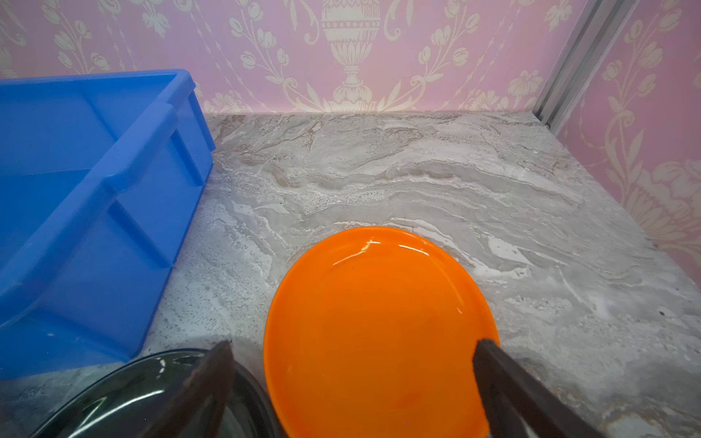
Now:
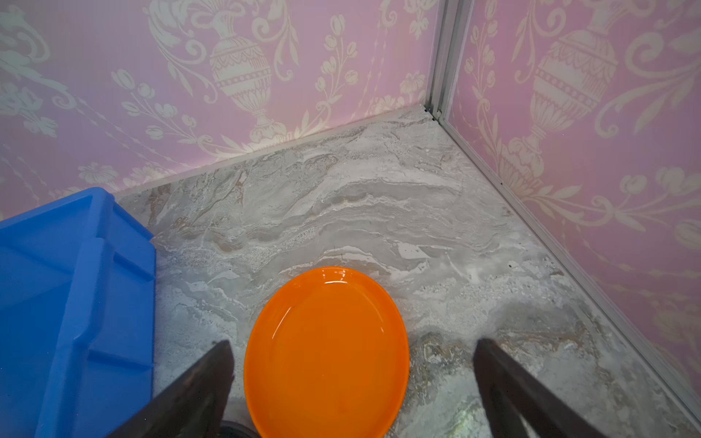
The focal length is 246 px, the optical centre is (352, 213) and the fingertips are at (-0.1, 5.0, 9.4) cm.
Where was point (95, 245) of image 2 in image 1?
[162, 108]
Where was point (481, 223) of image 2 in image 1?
[612, 247]
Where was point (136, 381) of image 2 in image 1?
[148, 274]
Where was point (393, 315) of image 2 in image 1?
[483, 312]
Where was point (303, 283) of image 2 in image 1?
[367, 237]
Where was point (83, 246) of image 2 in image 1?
[149, 108]
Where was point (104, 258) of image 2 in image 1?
[164, 125]
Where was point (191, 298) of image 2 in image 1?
[233, 218]
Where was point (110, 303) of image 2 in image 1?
[154, 175]
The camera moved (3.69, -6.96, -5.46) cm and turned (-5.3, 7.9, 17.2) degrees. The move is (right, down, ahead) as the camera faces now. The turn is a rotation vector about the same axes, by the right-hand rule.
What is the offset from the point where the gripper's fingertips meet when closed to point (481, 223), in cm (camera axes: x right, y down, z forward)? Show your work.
In image 1: (612, 247)
Lens distortion: small
With the camera's turn undone = (612, 247) rotated by (5.3, -7.9, -17.2) degrees = (546, 157)
Shift in y = 157 − 223 = -66 px
Pixels from centre = 157 − 213 = -56 px
Depth = (focal length × move down − pixels from centre × move ahead) / shift = (246 × (-6.96) − (-56) × (-5.46)) / (-66) = (-1712.16 − 305.76) / (-66) = -2017.92 / (-66) = 30.6 cm
Right of the camera = (x − centre x) × depth / focal length = (481 − 352) × 30.6 / 246 = 16.0 cm
Down from the camera = (y − centre y) × depth / focal length = (223 − 213) × 30.6 / 246 = 1.2 cm
From the fingertips = (right, down, depth) − fingertips = (16.0, 1.2, 30.6) − (-0.1, 5.0, 9.4) = (16.1, -3.8, 21.2) cm
Between the fingers? no
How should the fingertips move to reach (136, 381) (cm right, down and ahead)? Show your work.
In image 1: (148, 274)
Lens distortion: small, but non-square pixels can throw off triangulation
Depth by eye ≈ 21.7 cm
Right of the camera ≈ -19.1 cm
Down from the camera ≈ 13.9 cm
From the fingertips = (right, down, depth) − fingertips = (-19.1, 13.9, 21.7) − (-0.1, 5.0, 9.4) = (-19.0, 8.9, 12.3) cm
Between the fingers? no
